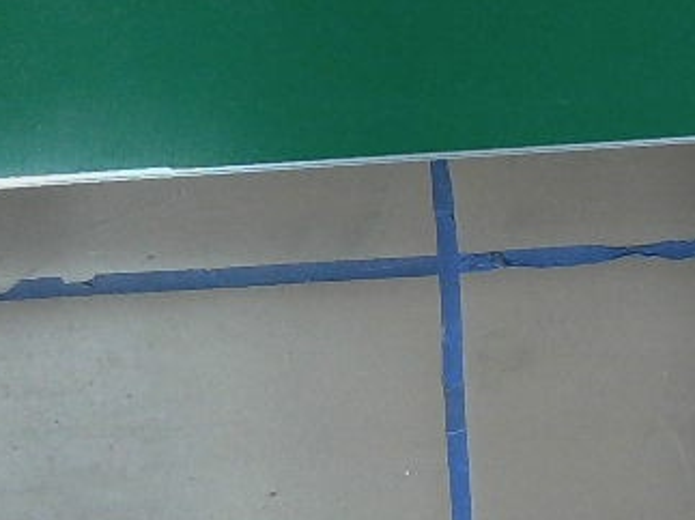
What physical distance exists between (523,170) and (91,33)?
0.21m

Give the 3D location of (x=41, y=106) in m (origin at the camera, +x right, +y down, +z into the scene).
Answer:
(-0.128, -0.065, 0.439)

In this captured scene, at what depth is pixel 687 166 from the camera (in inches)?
19.34

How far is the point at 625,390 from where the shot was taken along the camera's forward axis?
1.625 feet

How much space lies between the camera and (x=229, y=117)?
0.43 meters

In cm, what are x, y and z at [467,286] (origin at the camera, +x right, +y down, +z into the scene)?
(6.0, 1.4, 50.0)

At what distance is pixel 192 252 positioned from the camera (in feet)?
1.67

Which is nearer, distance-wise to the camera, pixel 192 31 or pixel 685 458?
pixel 192 31

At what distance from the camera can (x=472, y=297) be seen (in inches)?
19.67

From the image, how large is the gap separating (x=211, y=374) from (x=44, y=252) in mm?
103

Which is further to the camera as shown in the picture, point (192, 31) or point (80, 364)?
point (80, 364)

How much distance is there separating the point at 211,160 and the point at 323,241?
3.57 inches

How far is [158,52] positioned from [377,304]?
0.16 metres

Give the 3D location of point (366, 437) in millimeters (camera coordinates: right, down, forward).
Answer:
(10, 90, 504)

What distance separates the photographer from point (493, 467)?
500mm

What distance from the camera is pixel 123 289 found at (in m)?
0.51

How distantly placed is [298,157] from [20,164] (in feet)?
0.38

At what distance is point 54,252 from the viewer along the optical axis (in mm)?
512

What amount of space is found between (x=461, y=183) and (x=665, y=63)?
12.1 centimetres

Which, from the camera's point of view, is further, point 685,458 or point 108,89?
point 685,458

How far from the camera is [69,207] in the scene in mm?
512
